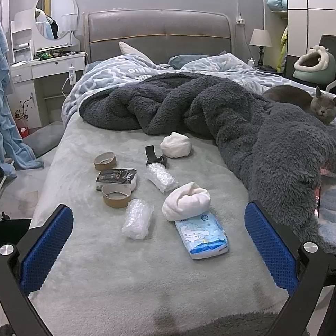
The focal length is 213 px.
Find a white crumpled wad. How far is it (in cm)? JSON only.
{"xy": [187, 200], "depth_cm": 28.5}
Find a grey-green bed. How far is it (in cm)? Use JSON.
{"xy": [97, 272], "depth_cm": 22.4}
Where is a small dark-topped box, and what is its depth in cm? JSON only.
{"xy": [118, 177], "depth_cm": 39.1}
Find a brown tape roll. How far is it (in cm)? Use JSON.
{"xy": [118, 194], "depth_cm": 35.1}
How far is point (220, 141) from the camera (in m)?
0.48
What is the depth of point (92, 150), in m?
0.53
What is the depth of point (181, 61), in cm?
183.1
